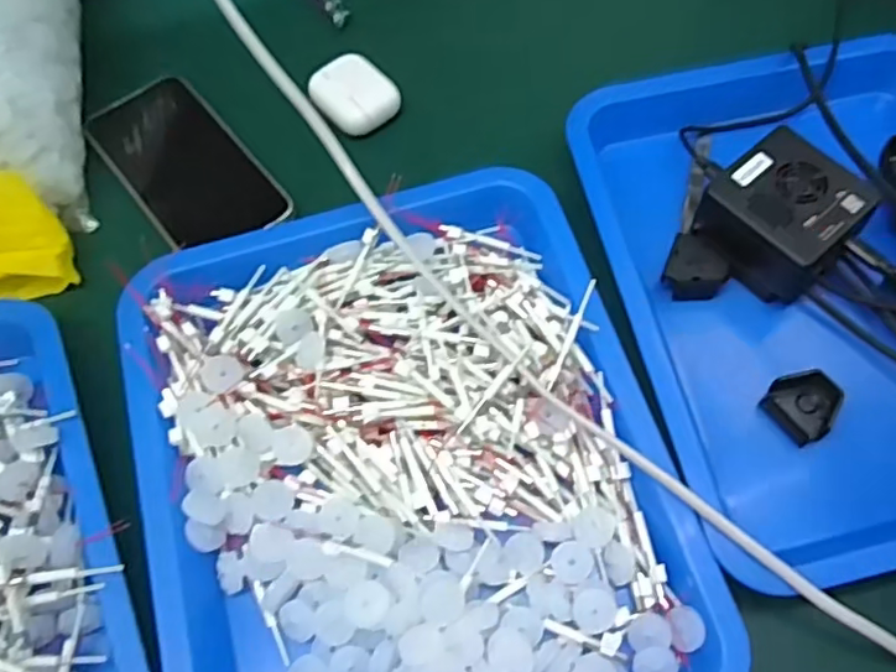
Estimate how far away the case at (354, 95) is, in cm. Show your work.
Opposite edges: (325, 64), (385, 126)
Actual span ≈ 5.9 cm
Span in the image = √((385 − 325)² + (126 − 64)²) = 86 px
Focal length ≈ 710 px
Depth = focal length × actual span / span in the image = 710 × 5.9 / 86 = 48.7 cm
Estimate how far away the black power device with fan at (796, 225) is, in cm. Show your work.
Opposite edges: (829, 157), (732, 275)
Actual span ≈ 9.1 cm
Span in the image = √((829 − 732)² + (275 − 157)²) = 153 px
Depth = focal length × actual span / span in the image = 710 × 9.1 / 153 = 42.2 cm
